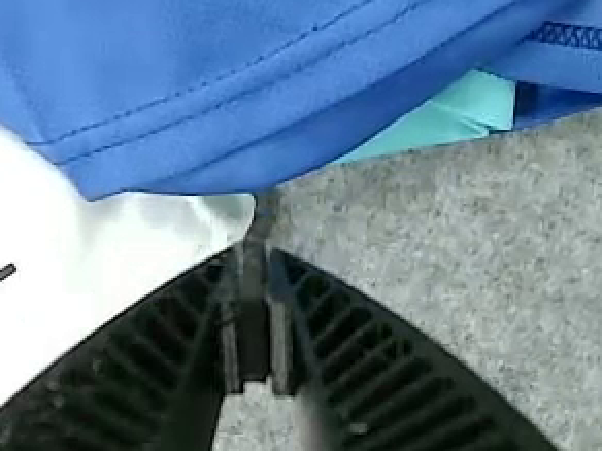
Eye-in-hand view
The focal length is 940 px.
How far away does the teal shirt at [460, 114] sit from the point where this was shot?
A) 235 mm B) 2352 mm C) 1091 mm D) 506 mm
A)

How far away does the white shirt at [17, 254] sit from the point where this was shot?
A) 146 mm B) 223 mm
B)

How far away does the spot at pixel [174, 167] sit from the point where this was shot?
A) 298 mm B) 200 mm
B)

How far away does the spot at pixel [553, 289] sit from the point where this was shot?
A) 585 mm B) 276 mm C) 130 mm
B)

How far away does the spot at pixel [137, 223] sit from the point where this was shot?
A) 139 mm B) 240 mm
B)

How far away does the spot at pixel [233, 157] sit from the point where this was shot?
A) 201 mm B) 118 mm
A)

